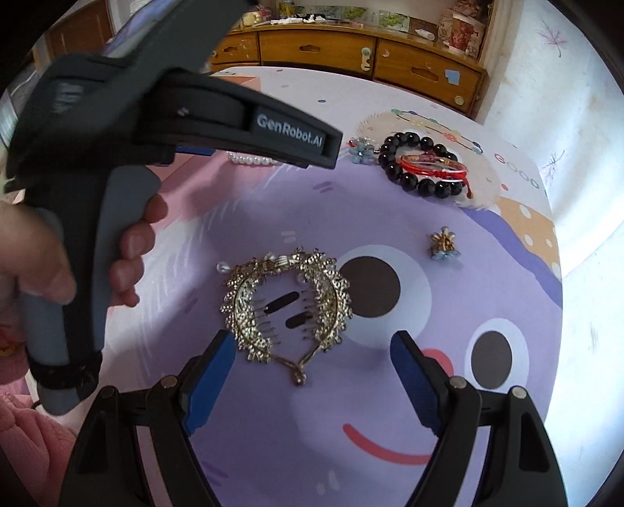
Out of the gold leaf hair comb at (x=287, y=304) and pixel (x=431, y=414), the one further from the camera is the gold leaf hair comb at (x=287, y=304).
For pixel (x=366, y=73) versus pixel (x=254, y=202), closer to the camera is pixel (x=254, y=202).
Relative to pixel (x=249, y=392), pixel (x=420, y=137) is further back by 4 inches.
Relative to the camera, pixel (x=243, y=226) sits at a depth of 6 inches.
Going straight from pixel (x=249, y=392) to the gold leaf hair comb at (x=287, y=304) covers 2 inches.
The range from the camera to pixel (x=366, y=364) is 5 inches.
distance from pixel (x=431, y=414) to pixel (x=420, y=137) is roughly 10 inches
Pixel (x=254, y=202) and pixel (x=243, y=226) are 1 inch apart.
